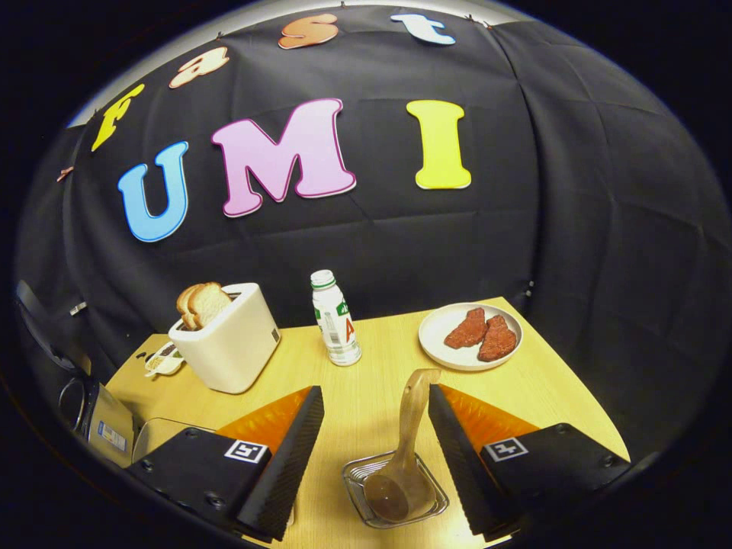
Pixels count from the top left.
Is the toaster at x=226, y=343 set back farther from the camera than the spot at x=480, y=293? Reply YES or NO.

NO

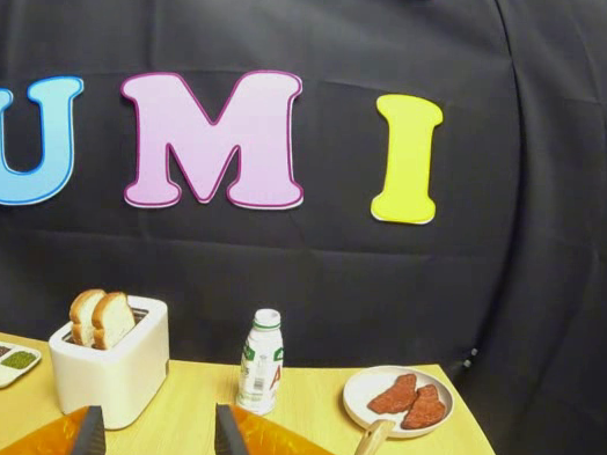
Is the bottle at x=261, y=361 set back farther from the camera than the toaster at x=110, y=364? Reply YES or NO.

YES

